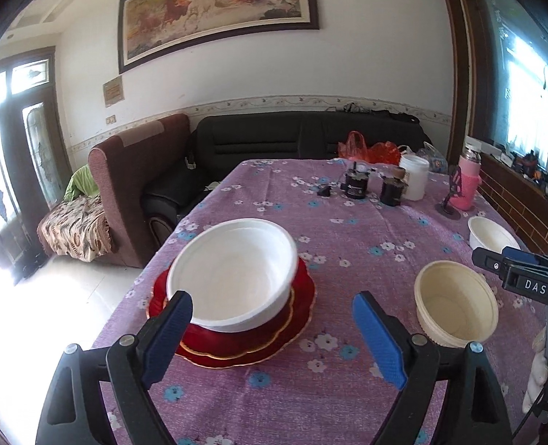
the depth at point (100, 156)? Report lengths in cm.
91.6cm.
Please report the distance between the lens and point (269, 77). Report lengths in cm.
151.2cm.
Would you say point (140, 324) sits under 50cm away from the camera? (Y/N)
Y.
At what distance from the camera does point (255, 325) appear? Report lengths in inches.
7.8in.
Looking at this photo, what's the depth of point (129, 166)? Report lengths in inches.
44.2in.
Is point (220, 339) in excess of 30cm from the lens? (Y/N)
N.
